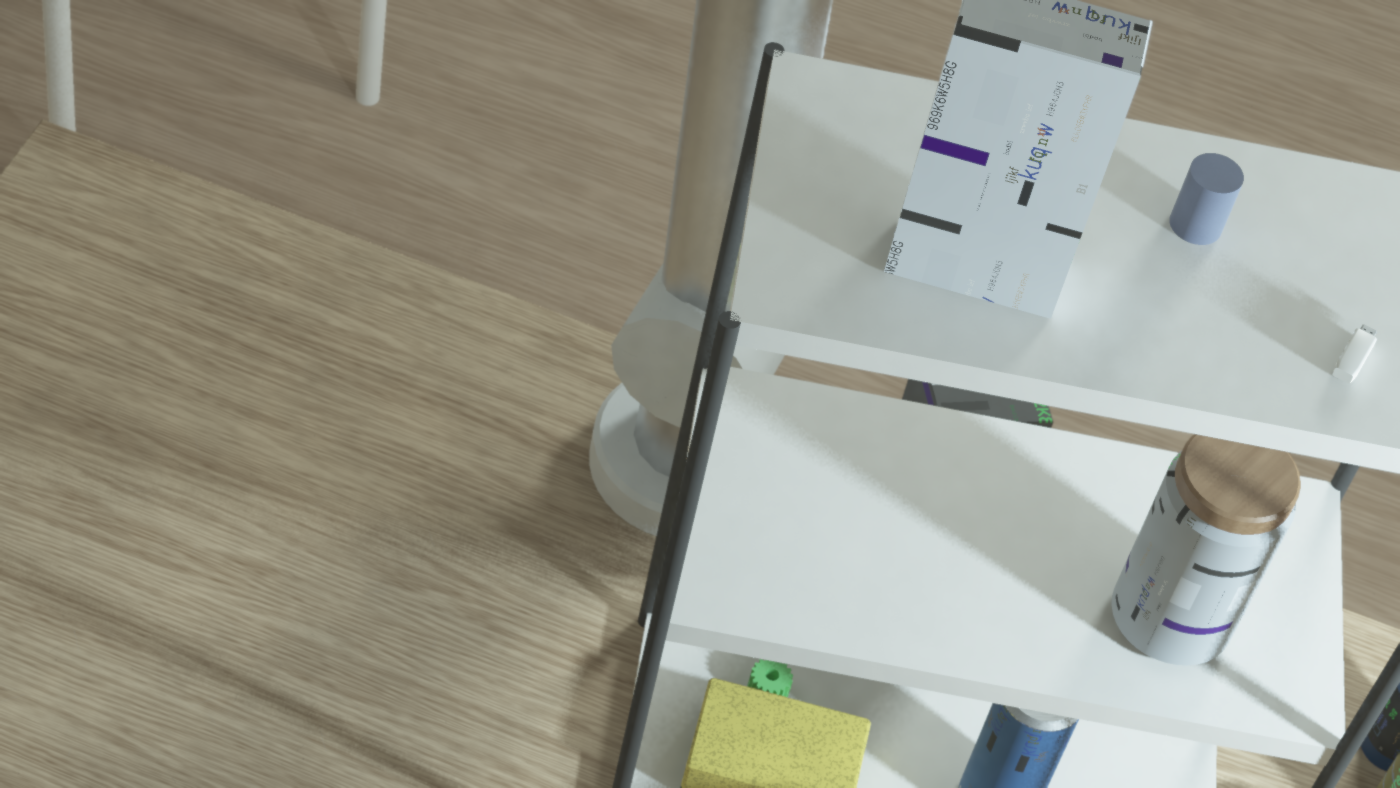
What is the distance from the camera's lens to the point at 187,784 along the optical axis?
1774 millimetres

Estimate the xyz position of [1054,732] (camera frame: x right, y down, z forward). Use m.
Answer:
(0.217, 0.207, 1.716)

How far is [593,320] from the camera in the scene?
10.412 ft

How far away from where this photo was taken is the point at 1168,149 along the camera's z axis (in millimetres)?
1476

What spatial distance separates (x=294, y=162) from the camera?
325.9cm

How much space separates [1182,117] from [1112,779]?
1800mm

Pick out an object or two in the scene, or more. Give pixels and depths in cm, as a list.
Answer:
- cylinder (1206, 198): 141.0 cm
- box (1017, 148): 130.8 cm

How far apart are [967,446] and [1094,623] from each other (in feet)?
0.452

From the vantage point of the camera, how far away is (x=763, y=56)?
148.3 cm

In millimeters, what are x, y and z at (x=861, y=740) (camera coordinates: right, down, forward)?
(104, 223, 1800)

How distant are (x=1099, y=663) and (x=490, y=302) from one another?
64.3 centimetres

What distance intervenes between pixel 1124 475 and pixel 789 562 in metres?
0.221

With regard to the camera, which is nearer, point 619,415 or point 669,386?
point 669,386

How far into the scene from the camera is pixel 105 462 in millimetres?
1920

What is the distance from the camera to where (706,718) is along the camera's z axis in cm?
179.4

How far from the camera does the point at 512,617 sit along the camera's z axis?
6.193 feet

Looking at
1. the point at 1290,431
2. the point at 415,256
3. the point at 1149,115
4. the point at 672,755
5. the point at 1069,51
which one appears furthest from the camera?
the point at 1149,115
